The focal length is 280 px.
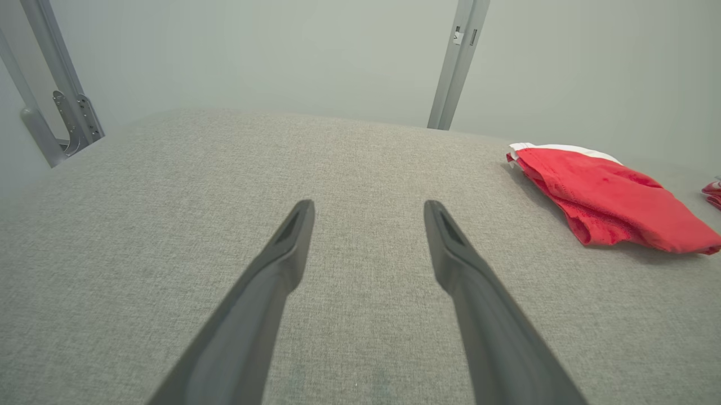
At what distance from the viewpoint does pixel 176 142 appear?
1.097ft

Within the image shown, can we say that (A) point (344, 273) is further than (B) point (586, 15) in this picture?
No

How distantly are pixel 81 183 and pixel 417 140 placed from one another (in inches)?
15.64

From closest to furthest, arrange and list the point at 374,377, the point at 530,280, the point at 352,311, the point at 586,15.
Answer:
the point at 374,377 < the point at 352,311 < the point at 530,280 < the point at 586,15

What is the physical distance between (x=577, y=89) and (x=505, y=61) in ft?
0.72

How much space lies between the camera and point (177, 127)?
372mm

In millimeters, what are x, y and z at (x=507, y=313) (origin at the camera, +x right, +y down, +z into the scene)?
(34, 29, 63)

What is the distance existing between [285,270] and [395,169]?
0.26m

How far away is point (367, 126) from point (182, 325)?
1.143 feet

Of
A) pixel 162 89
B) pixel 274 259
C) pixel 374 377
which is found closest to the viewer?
pixel 274 259

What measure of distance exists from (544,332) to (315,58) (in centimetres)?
68.6

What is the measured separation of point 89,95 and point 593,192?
1128 mm

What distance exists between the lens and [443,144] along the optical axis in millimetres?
399

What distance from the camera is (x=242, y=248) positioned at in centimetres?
21.2

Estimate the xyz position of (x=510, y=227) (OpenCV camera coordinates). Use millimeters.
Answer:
(141, 35, 260)

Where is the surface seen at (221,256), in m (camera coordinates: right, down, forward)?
(-0.107, 0.050, 0.205)

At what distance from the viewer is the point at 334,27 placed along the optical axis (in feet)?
2.05

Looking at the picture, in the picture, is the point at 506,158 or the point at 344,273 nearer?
the point at 344,273

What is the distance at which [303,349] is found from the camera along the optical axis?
0.16 meters

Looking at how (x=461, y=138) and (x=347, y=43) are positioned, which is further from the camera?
(x=347, y=43)

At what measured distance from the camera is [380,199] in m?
0.28

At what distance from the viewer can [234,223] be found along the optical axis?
23.1cm

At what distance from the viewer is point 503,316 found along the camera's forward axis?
6.3 centimetres
